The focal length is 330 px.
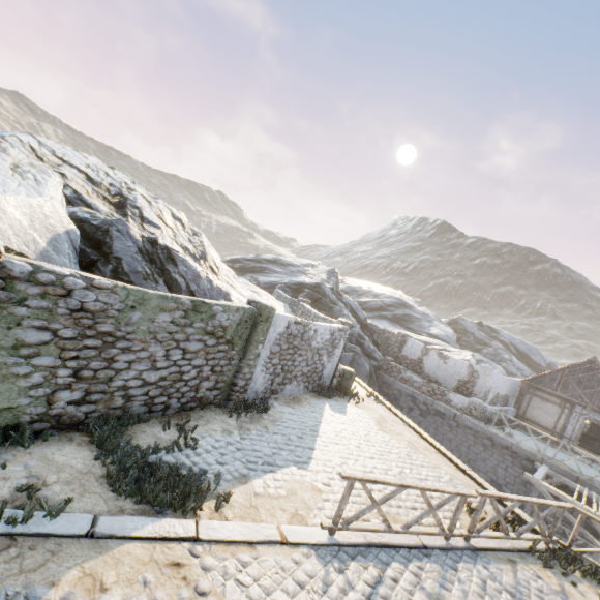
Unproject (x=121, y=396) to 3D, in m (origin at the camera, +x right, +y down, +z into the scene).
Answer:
(-3.77, 2.06, 7.03)

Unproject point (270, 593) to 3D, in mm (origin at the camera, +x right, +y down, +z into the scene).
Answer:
(-406, 4076, 4490)

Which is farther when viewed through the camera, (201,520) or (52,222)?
(52,222)

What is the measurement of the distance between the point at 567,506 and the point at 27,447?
11.8 meters

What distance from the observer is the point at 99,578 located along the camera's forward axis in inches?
156

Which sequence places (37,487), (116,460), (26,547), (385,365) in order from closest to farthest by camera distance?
(26,547) < (37,487) < (116,460) < (385,365)

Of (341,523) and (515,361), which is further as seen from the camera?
(515,361)

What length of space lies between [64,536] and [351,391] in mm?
12732

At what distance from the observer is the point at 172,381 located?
313 inches

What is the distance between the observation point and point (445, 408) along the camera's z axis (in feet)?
65.7

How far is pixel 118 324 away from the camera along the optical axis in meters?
6.53

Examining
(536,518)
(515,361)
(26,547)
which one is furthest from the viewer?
(515,361)

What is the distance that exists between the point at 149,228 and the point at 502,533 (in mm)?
15421

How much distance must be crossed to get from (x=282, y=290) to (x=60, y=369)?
808 inches

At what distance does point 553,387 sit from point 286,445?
836 inches

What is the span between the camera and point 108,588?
3.89 meters

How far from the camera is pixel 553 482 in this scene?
50.4 ft

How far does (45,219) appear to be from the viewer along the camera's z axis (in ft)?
25.7

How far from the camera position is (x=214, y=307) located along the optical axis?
8.27 meters

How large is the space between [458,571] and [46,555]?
6.85 metres

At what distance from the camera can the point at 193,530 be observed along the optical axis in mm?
5021

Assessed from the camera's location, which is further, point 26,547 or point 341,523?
point 341,523

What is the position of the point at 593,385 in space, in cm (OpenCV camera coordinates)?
(1816, 532, 1994)
